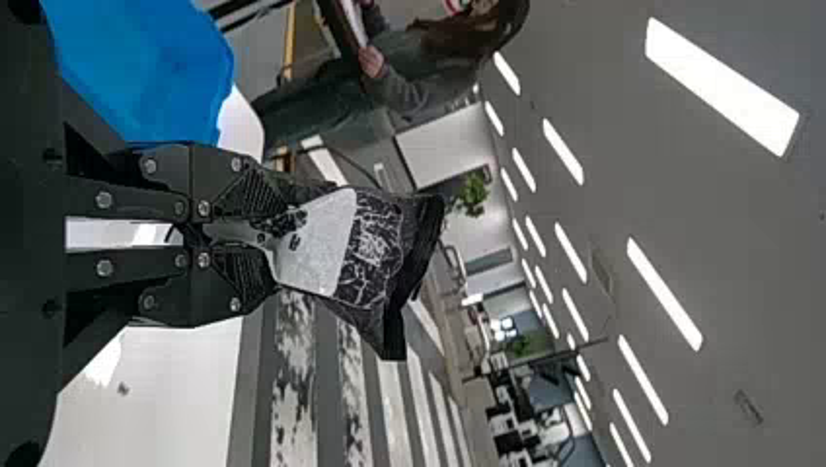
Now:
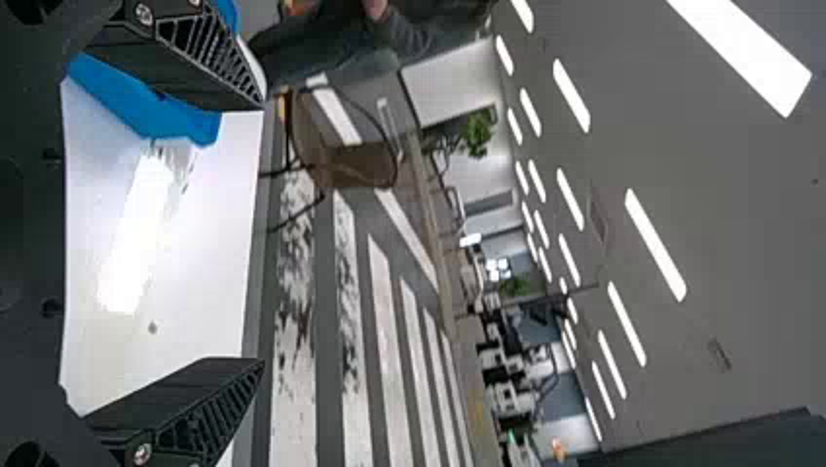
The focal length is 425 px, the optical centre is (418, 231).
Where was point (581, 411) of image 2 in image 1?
out of view
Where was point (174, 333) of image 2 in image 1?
[152, 396]
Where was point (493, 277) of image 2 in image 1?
[499, 336]
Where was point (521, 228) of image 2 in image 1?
[522, 285]
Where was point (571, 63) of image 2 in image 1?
[560, 121]
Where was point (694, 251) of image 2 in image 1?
[705, 298]
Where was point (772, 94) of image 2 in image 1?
[762, 134]
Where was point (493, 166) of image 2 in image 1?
[490, 224]
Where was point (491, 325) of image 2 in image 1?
[500, 388]
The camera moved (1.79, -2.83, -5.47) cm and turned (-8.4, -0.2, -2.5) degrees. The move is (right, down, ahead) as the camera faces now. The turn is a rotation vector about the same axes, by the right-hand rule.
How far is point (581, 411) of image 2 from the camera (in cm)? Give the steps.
In image 1: out of view, so can't triangulate
Depth by eye ≈ 766.4 cm
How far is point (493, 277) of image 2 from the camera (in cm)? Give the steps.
In image 1: (499, 336)
Lens distortion: small
Corrected for the turn = (499, 336) rotated by (8.4, 0.2, 2.5) degrees = (495, 275)
Shift in x = 495 - 493 = 2 px, too small to triangulate
Depth by eye ≈ 820.7 cm
